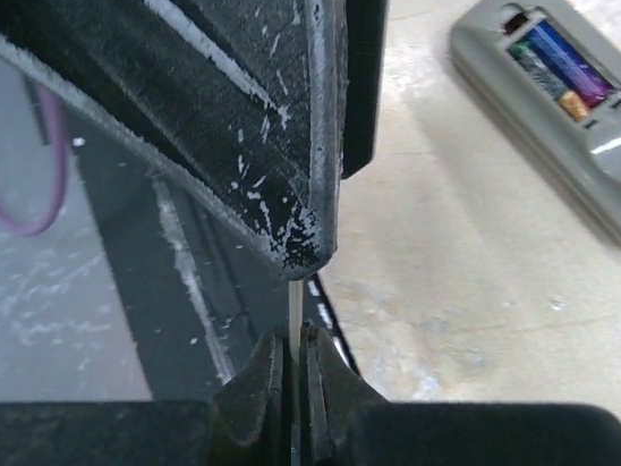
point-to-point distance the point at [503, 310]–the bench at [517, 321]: 0.8 cm
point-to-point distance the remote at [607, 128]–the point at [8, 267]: 33.7 cm
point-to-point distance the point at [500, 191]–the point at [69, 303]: 24.9 cm
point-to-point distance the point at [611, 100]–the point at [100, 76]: 20.1 cm
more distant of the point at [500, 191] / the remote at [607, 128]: the point at [500, 191]
